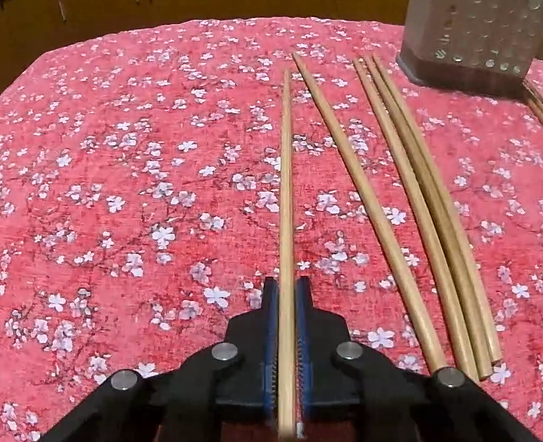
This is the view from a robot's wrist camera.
measured distance the spot at (448, 52) to the spot at (118, 274) (millimetres) = 277
the spot at (196, 141) → the spot at (78, 57) length (millimetres) = 257
estimated depth of the spot at (227, 248) (millimetres) = 145
the spot at (494, 36) distance from lens (millimetres) = 192
farthest of the spot at (118, 274) and the spot at (448, 52) = spot at (448, 52)
